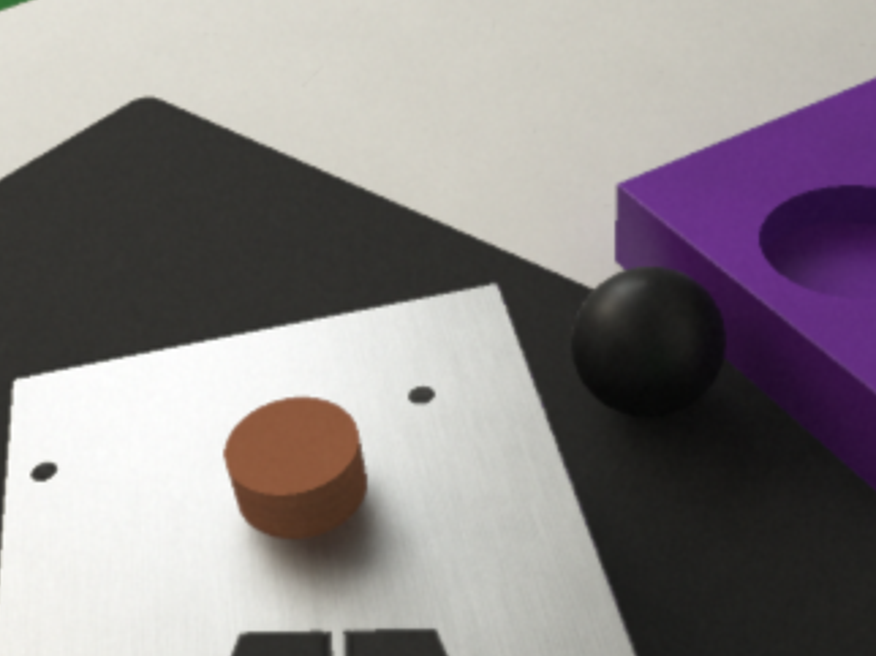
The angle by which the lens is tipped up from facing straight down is 50 degrees.
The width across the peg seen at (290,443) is 28 millimeters.
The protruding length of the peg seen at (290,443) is 13 millimeters.
